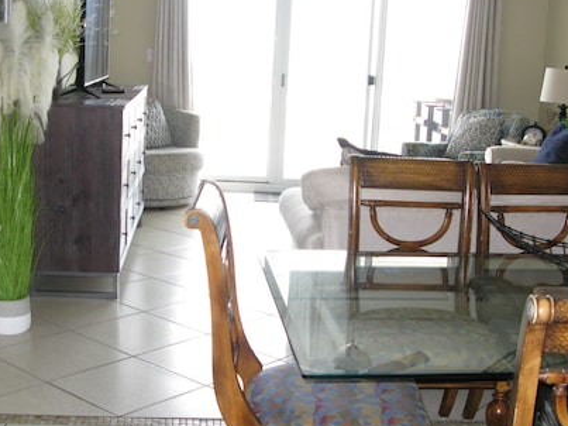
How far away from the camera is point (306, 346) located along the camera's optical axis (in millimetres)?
2058

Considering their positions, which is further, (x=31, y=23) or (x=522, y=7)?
(x=522, y=7)

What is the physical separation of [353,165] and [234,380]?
50.4 inches

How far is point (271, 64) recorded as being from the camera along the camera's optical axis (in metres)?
8.17

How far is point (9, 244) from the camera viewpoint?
3834 millimetres

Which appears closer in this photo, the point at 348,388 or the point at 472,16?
the point at 348,388

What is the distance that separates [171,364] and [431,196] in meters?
1.31

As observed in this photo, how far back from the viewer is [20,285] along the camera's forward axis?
13.0 ft

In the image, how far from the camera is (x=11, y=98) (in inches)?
145

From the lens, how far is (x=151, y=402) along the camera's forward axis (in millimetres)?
3359

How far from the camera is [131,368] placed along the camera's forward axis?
145 inches

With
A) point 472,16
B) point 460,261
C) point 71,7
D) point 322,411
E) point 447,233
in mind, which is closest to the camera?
point 322,411

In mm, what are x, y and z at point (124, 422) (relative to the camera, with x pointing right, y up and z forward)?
(-572, -753, 3170)

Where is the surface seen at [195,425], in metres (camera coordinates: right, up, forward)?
(-0.32, -0.77, 3.18)

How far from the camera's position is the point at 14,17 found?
366cm

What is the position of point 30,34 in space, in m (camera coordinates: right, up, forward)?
(-1.07, 0.75, 3.77)

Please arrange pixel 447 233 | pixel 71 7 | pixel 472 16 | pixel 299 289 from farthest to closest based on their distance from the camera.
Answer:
pixel 472 16 → pixel 71 7 → pixel 447 233 → pixel 299 289

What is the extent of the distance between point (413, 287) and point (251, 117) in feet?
18.8

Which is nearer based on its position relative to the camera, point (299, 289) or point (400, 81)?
point (299, 289)

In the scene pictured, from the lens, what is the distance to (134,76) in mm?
7932

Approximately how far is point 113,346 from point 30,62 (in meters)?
1.27

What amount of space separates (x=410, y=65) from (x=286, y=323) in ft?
21.1

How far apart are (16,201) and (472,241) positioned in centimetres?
195
